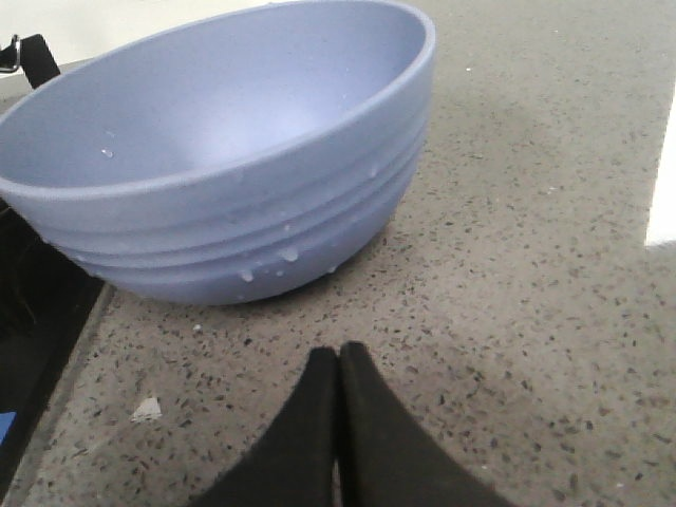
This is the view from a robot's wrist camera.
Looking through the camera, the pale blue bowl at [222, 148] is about 244mm away.
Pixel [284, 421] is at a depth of 82mm.
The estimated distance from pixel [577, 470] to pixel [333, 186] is 91mm.
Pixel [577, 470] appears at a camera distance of 123mm.
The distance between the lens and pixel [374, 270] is 192mm.
